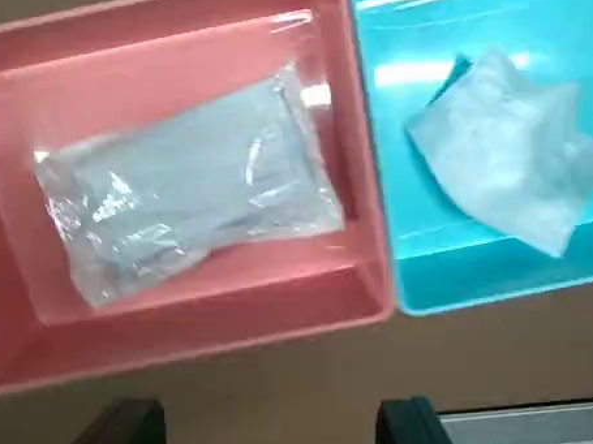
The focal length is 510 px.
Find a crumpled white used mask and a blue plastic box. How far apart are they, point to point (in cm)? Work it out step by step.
Crumpled white used mask: pixel (508, 162), depth ≈ 40.3 cm
Blue plastic box: pixel (508, 266), depth ≈ 39.9 cm
Gap in the image plane ≈ 8.4 cm
Depth gap = 40.3 - 39.9 = 0.4 cm
Straight-line distance = √(gap in the image plane² + depth gap²) = √(8.4² + 0.4²) = 8.4 cm
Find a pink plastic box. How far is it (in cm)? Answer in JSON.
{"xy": [145, 344], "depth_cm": 38.4}
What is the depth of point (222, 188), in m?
0.390
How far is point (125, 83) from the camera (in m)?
0.391
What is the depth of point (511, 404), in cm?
48.3
